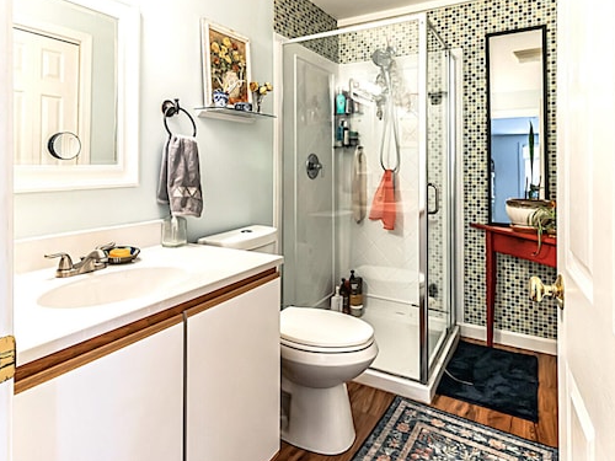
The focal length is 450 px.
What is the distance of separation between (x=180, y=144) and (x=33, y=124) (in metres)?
0.54

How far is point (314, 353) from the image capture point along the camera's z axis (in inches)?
69.8

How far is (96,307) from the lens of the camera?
104 cm

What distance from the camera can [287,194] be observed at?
273 cm

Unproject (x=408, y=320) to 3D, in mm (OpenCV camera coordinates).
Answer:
(585, 518, 2600)

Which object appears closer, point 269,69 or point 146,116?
point 146,116

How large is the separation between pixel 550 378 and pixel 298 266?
1.55m

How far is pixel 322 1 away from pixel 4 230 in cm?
290

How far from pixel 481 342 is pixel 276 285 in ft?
6.61

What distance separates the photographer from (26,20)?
137 centimetres

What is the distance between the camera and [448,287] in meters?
2.95

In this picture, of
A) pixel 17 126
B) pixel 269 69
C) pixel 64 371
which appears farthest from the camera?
pixel 269 69

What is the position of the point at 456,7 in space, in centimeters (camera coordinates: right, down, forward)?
(97, -145, 292)

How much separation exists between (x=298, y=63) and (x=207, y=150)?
3.07 ft

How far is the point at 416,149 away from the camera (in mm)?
2452

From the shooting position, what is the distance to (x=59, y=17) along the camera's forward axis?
58.0 inches

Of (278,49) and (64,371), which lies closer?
(64,371)

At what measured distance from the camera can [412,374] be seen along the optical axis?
234 centimetres

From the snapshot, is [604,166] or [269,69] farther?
[269,69]

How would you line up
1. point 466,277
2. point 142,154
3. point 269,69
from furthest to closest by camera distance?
point 466,277
point 269,69
point 142,154

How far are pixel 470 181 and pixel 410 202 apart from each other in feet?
2.27

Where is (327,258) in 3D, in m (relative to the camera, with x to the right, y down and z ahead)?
(0.13, 0.18, 2.90)

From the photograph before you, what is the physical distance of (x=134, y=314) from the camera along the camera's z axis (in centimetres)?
104
